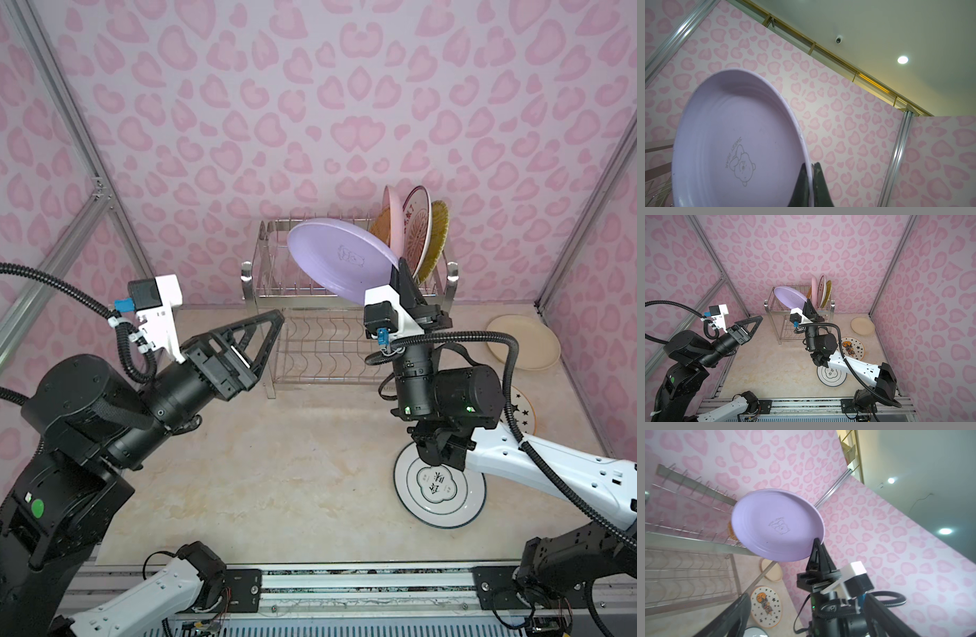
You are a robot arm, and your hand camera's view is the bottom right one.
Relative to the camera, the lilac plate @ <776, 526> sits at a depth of 27.0 cm.
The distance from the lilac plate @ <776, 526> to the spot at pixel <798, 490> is 58.9 cm.
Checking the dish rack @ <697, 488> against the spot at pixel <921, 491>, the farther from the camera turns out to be the spot at pixel <921, 491>.
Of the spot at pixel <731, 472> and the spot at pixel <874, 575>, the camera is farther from the spot at pixel <874, 575>.
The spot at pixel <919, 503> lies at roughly 230.0 cm from the camera.
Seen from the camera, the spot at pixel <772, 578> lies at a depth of 86.1 cm.
